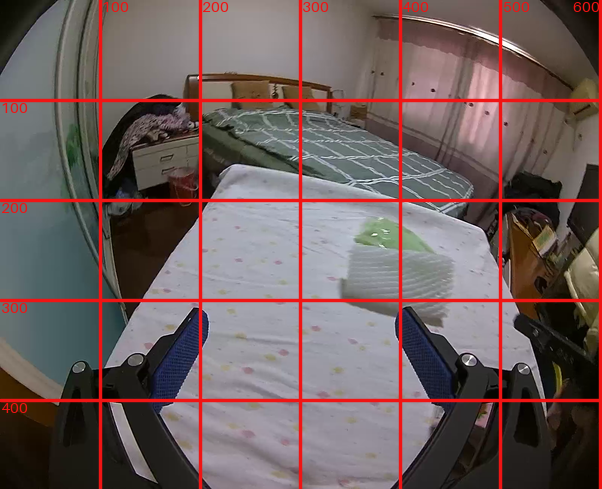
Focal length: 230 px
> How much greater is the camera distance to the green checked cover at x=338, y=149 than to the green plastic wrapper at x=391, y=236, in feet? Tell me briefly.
By about 3.8 feet.
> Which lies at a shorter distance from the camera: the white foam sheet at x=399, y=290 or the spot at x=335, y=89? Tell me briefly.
I'd say the white foam sheet at x=399, y=290.
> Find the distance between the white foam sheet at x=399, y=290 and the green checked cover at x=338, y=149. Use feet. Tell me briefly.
4.7 feet
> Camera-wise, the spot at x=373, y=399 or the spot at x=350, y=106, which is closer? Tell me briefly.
That's the spot at x=373, y=399.
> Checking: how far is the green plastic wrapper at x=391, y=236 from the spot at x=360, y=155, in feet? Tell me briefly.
Best guess: 4.4 feet.
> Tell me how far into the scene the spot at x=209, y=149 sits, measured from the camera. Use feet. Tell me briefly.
5.4 feet or so.
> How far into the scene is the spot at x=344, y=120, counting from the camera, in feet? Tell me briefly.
Maybe 10.3 feet.
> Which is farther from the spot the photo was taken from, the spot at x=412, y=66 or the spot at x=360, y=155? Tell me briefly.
The spot at x=412, y=66 sits farther back.
